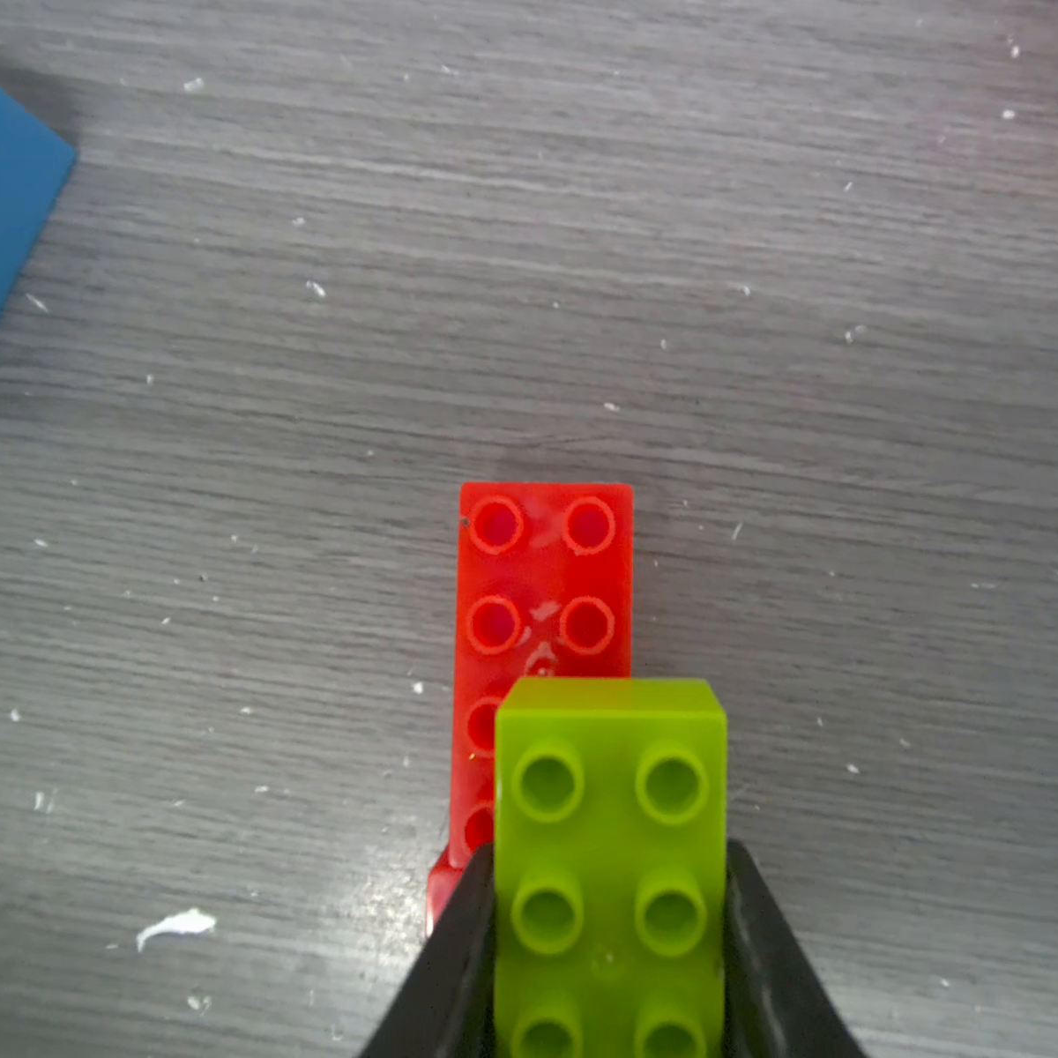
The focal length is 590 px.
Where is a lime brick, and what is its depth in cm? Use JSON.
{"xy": [613, 751], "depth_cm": 7.1}
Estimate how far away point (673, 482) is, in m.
0.12
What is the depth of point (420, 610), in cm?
12.3
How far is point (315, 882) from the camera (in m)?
0.12
